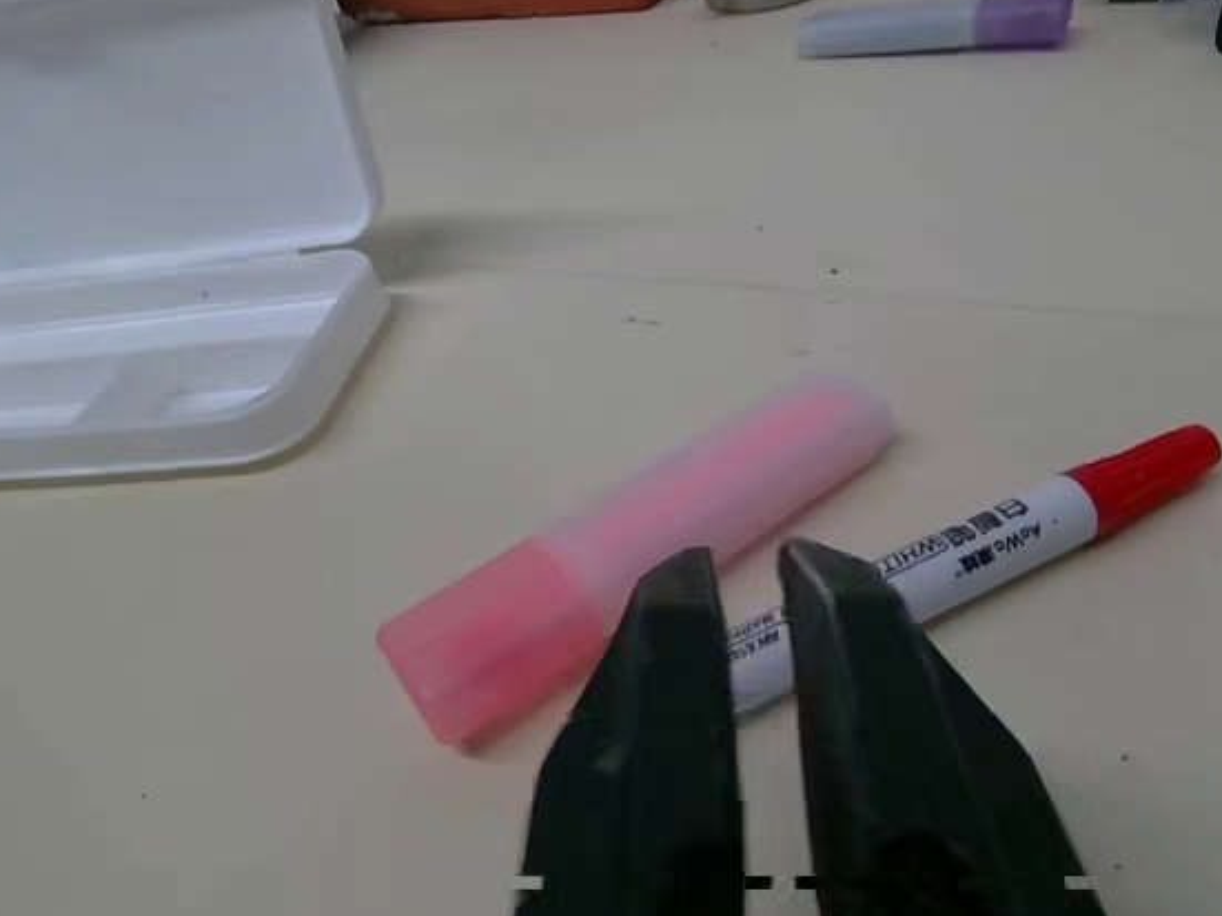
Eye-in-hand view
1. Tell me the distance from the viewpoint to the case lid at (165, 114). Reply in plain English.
27 cm, roughly.
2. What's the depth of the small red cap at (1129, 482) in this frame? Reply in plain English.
Approximately 17 cm.
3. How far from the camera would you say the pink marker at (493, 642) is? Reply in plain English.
16 cm from the camera.
